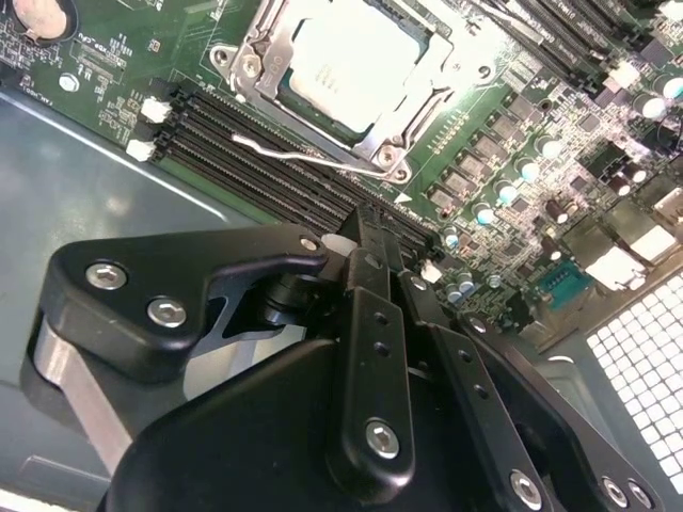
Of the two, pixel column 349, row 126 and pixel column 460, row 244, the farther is pixel column 460, row 244.
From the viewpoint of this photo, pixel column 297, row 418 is 6.7cm away.
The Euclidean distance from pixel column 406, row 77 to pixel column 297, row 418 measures 14.6cm.
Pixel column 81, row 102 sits 18.8cm from the camera.
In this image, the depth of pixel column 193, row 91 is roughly 18.2cm.
